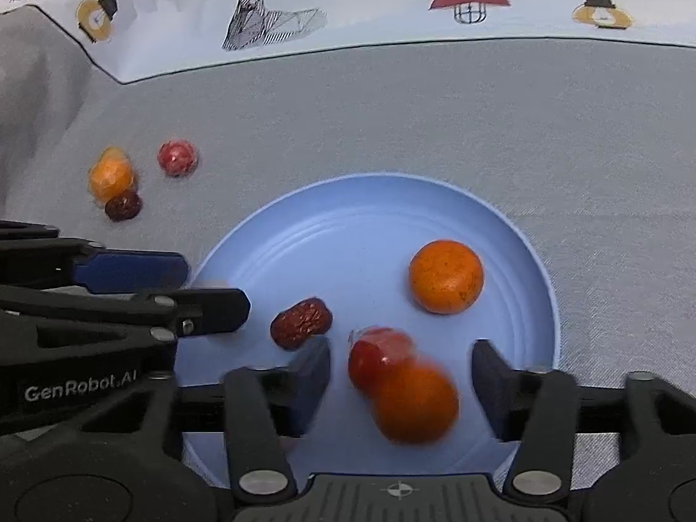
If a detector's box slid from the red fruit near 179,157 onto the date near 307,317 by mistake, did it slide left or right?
Right.

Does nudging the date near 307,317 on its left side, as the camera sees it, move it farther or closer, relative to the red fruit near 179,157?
Farther.

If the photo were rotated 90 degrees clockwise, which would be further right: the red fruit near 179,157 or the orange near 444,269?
The red fruit.

